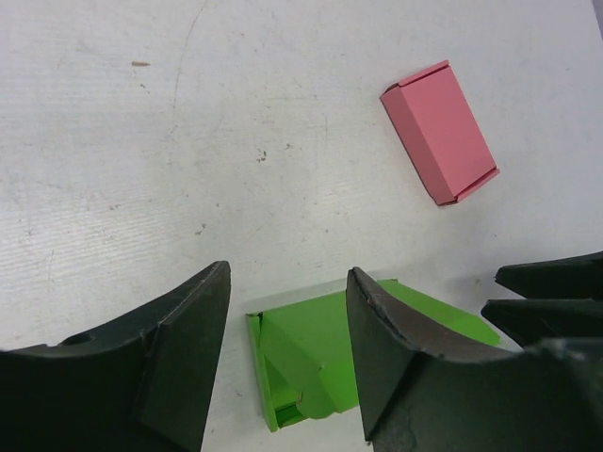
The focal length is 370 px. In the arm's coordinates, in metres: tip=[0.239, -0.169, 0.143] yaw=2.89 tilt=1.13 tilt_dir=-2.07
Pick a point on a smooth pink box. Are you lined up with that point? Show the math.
Smooth pink box: at (428, 108)
Going straight down, the gripper lands at: (208, 282)
Error right in the picture ≈ 0.196 m
Error up in the picture ≈ 0.172 m
Picture right, in the arm's axes = (cos(yaw), sin(yaw)) = (cos(2.89), sin(2.89)) = (-0.969, 0.249)
Picture up, in the arm's axes = (-sin(yaw), cos(yaw)) = (-0.249, -0.969)
Move = error right * picture right + error up * picture up = 0.196 * (-0.969, 0.249) + 0.172 * (-0.249, -0.969) = (-0.233, -0.118) m
New position = tip + move = (0.239, -0.169) + (-0.233, -0.118) = (0.006, -0.287) m
Length of the move = sqrt((-0.233)^2 + (-0.118)^2) = 0.261 m
Lined up (within 0.02 m)? 0.261 >= 0.02, so no
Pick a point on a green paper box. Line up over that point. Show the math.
Green paper box: at (300, 339)
Going straight down, the gripper lands at: (208, 282)
Error right in the picture ≈ 0.041 m
Error up in the picture ≈ -0.034 m
Picture right, in the arm's axes = (cos(yaw), sin(yaw)) = (cos(2.89), sin(2.89)) = (-0.969, 0.249)
Picture up, in the arm's axes = (-sin(yaw), cos(yaw)) = (-0.249, -0.969)
Move = error right * picture right + error up * picture up = 0.041 * (-0.969, 0.249) + (-0.034) * (-0.249, -0.969) = (-0.031, 0.043) m
New position = tip + move = (0.239, -0.169) + (-0.031, 0.043) = (0.208, -0.126) m
Length of the move = sqrt((-0.031)^2 + 0.043^2) = 0.053 m
Lined up already (within 0.02 m)? 0.053 >= 0.02, so no
